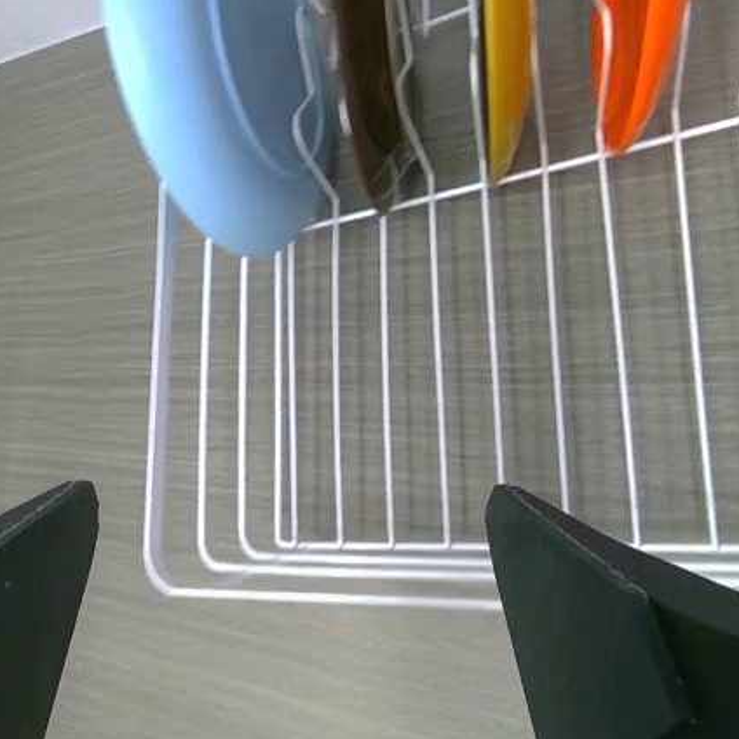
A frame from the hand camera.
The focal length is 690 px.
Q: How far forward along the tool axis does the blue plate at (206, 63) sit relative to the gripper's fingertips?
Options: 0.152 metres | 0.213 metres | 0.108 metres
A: 0.213 metres
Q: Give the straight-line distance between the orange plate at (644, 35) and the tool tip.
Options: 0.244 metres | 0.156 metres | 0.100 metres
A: 0.244 metres
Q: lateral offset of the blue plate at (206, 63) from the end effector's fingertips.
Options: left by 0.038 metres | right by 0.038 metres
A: left by 0.038 metres
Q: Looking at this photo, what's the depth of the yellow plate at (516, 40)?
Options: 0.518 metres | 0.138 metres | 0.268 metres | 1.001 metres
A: 0.268 metres
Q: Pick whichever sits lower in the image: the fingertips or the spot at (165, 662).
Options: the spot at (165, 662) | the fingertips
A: the spot at (165, 662)
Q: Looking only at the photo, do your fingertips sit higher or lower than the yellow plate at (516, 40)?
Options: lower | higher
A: lower
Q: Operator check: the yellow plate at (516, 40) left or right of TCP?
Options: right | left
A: right
